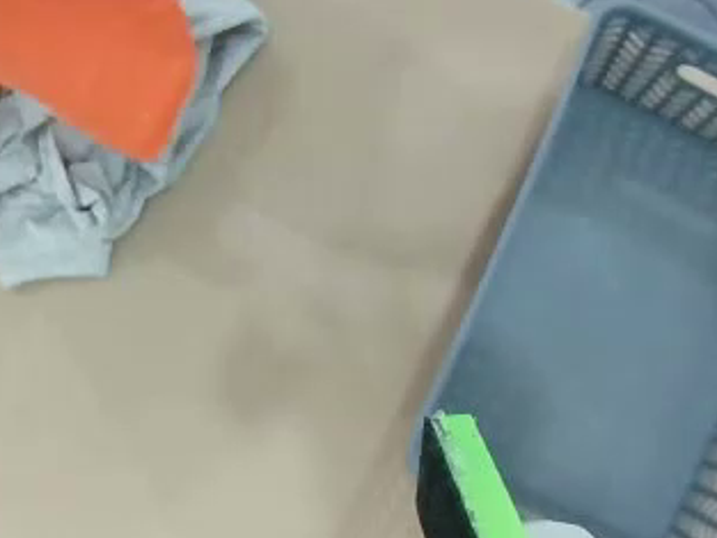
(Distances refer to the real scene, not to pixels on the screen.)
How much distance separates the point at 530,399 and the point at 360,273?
146 mm

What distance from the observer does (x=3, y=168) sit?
0.549 meters

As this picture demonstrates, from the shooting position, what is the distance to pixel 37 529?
22.00 inches

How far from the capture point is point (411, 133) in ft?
1.912

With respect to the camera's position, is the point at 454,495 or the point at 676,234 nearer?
the point at 454,495

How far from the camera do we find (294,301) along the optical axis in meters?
0.572

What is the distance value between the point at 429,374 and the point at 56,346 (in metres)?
0.265

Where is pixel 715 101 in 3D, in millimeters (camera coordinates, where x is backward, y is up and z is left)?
(-517, 108, -242)

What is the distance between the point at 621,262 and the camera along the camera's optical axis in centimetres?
57.2

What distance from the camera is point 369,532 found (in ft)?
1.828

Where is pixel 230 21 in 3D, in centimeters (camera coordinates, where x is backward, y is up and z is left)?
(-54.8, 16.9, 8.5)

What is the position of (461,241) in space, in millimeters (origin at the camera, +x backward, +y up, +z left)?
(-575, 19, -72)

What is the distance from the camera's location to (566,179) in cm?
57.8

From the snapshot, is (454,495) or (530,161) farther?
(530,161)

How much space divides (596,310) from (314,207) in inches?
8.27

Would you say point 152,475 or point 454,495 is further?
point 152,475

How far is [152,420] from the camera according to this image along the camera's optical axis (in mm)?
565

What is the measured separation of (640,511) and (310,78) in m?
0.388

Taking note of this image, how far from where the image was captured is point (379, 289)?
1.879 ft

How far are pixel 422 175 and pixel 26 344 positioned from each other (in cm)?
31.0

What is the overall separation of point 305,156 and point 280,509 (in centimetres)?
24.6
